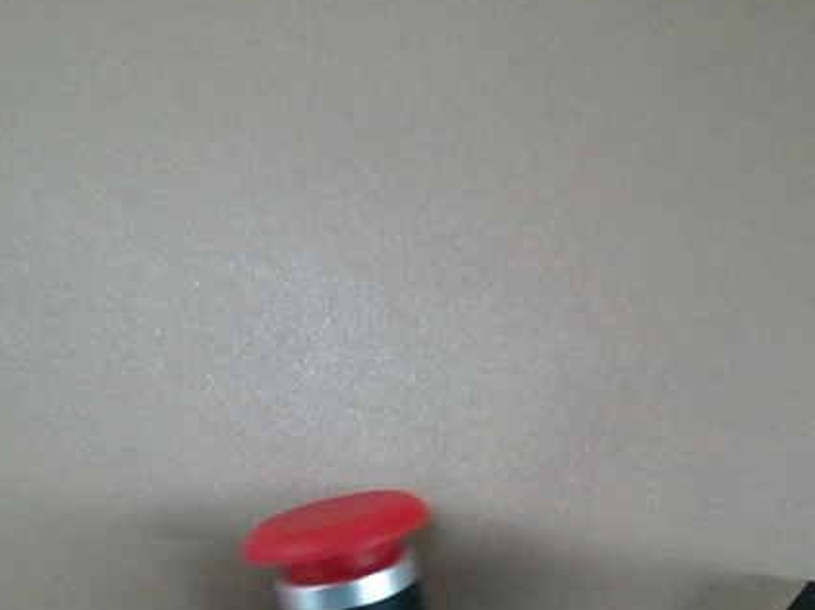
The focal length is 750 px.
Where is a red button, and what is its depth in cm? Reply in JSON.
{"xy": [344, 539], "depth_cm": 14.0}
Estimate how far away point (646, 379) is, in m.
0.180
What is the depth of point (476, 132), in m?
0.181
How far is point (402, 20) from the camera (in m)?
0.181
